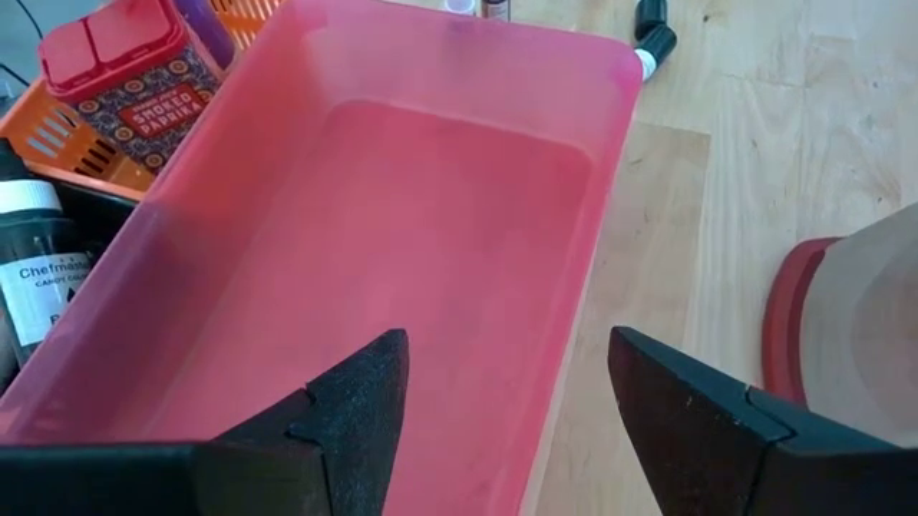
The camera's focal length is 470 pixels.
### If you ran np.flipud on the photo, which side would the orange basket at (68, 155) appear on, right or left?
left

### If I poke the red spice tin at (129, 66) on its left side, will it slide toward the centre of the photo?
yes

